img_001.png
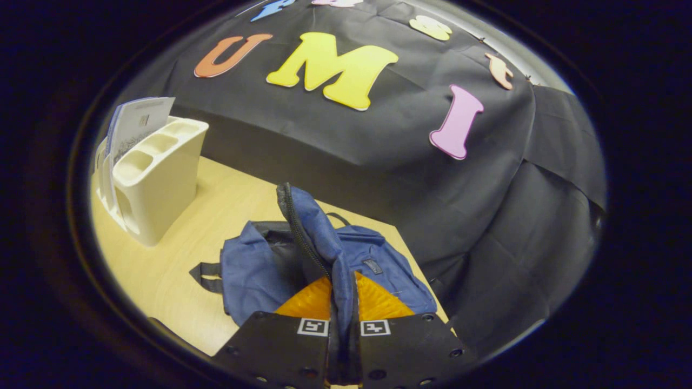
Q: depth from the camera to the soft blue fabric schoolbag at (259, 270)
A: Its depth is about 236 millimeters.
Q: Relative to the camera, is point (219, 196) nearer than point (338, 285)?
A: No.
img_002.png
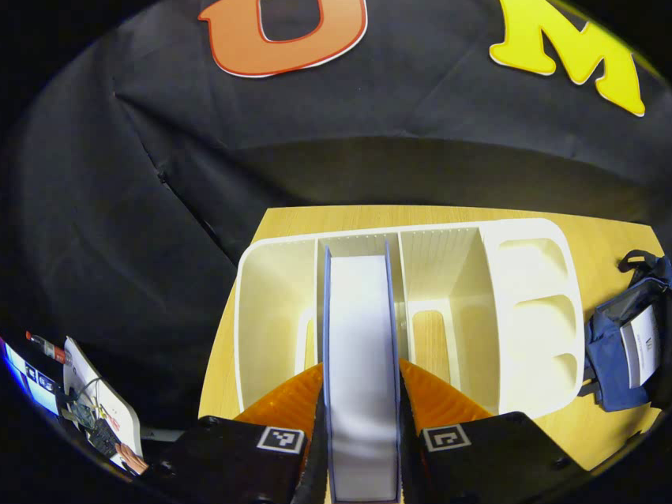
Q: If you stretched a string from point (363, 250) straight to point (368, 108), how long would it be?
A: About 265 millimeters, straight-line.
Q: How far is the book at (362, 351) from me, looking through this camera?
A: 113 millimeters or so.
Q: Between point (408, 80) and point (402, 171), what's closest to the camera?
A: It looks like point (408, 80) is nearer.
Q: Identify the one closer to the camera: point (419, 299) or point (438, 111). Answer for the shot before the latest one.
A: Point (419, 299) is closer to the camera.
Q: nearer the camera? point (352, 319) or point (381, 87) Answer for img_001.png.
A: That's point (352, 319).
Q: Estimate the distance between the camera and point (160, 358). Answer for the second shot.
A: Looks like 660 millimeters.
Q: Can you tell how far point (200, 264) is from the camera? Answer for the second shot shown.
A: 661 millimeters.
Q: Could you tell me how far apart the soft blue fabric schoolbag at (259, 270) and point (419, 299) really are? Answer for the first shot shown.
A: Approximately 295 millimeters.
